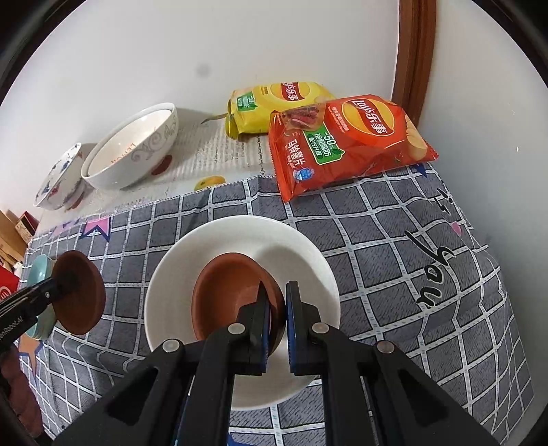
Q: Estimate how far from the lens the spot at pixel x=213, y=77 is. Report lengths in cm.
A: 29.7 centimeters.
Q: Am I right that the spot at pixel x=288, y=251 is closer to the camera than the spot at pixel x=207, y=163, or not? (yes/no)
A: Yes.
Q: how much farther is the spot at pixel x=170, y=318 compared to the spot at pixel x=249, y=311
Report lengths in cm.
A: 3.3 centimeters.
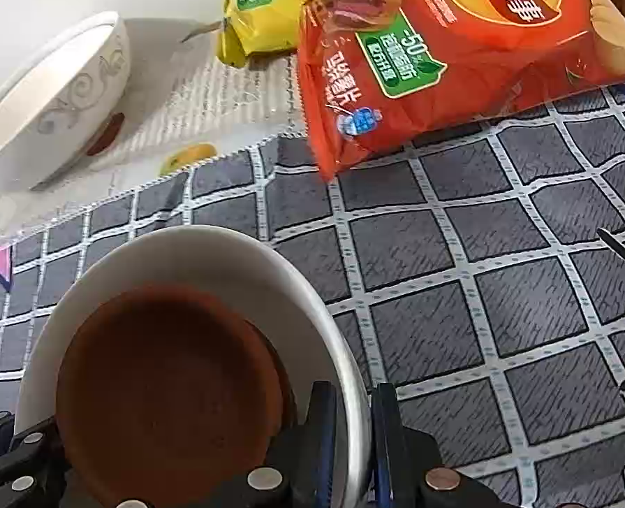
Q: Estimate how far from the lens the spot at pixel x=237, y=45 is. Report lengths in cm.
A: 27.3 centimeters.
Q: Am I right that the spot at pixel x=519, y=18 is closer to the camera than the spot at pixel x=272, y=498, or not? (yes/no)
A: No.
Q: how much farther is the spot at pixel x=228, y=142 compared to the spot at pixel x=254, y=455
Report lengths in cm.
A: 13.0 centimeters.
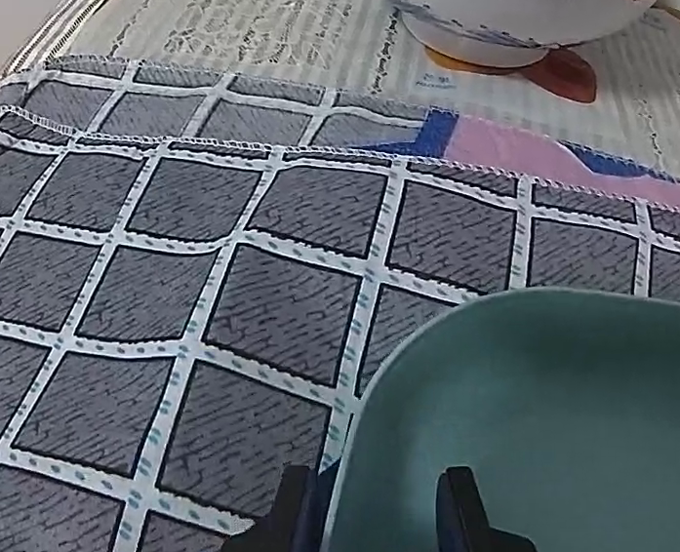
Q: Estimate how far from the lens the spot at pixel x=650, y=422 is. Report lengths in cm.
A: 13.6 centimeters.
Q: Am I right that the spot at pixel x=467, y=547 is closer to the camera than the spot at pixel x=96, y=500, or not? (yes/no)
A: Yes.
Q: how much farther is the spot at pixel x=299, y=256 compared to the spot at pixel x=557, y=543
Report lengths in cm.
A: 5.0 centimeters.
